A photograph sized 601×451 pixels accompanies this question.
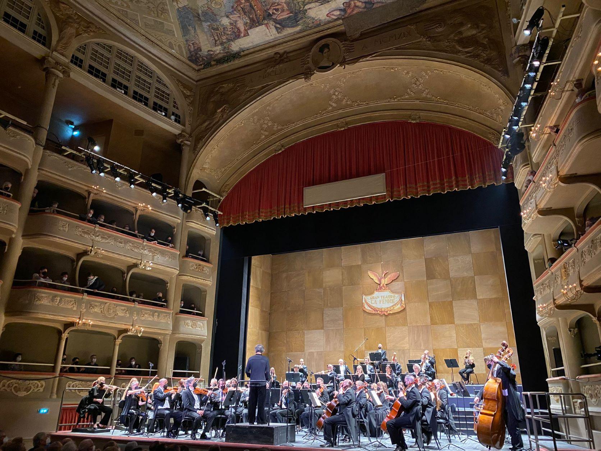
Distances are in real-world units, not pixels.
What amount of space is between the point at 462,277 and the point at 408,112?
22.6ft

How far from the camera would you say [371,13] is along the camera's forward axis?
1465 centimetres

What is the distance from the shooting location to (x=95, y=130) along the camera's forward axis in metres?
17.0

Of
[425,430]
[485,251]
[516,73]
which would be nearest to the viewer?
[425,430]

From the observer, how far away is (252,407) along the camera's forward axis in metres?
8.53

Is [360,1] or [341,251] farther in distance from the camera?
[341,251]

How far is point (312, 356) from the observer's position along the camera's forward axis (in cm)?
1975

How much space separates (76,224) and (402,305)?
12.4 metres

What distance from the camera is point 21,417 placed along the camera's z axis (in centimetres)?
1090

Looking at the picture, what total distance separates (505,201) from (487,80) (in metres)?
3.60

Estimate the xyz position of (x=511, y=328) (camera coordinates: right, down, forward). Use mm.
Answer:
(7783, 3795, 16828)

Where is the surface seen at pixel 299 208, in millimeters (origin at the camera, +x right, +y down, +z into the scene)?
(-45, -628, 16453)

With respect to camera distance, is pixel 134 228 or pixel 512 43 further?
pixel 134 228

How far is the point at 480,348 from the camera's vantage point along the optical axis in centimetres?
1706

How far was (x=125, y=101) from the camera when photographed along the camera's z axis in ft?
51.1

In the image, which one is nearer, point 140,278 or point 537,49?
point 537,49

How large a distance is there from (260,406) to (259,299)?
12105 mm

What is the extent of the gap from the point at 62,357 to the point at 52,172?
558cm

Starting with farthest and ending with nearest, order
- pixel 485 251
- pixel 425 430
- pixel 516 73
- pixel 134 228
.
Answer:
1. pixel 485 251
2. pixel 134 228
3. pixel 516 73
4. pixel 425 430

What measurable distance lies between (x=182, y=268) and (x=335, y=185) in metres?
6.18

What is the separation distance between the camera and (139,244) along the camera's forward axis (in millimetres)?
15047

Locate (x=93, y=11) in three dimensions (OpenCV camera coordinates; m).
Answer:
(-6.67, -6.89, 14.69)

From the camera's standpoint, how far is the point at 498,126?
14.4 meters
